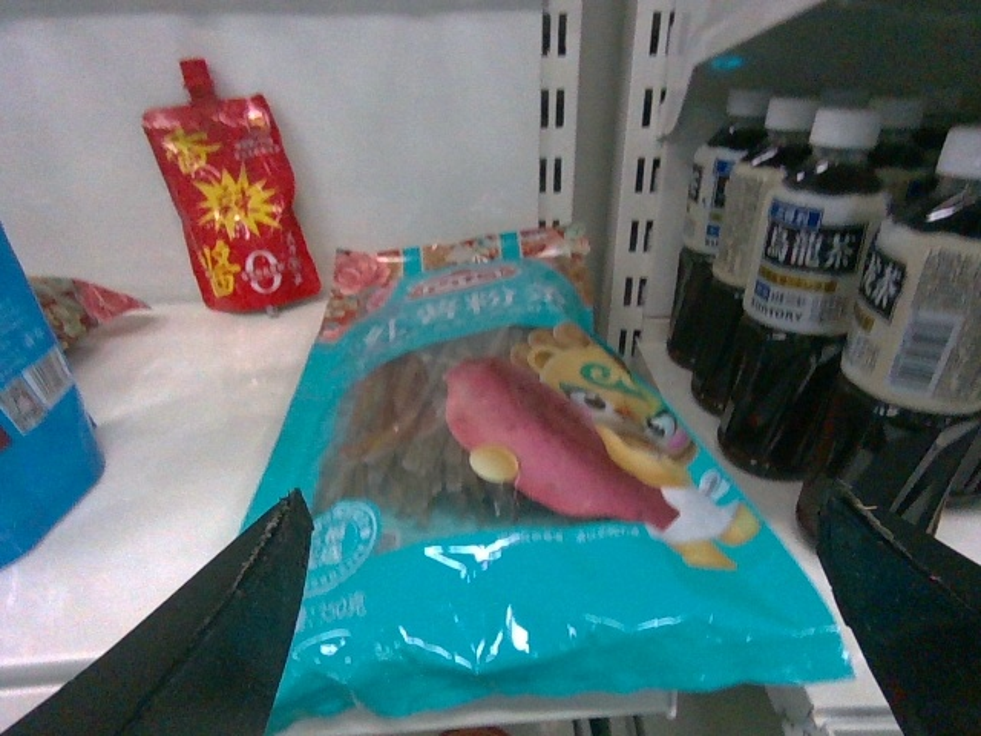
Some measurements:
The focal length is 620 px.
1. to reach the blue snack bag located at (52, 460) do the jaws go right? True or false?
False.
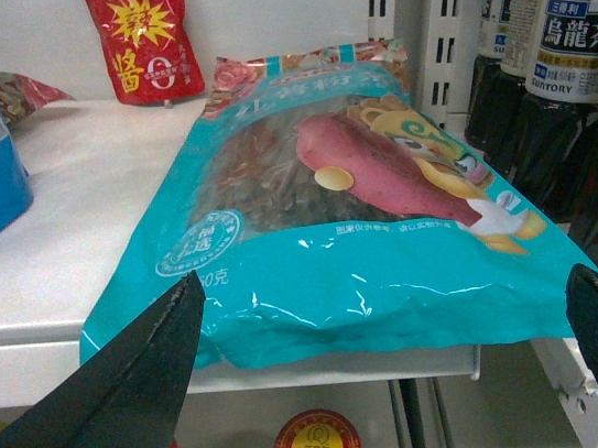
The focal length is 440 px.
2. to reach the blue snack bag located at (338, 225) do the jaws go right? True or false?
False.
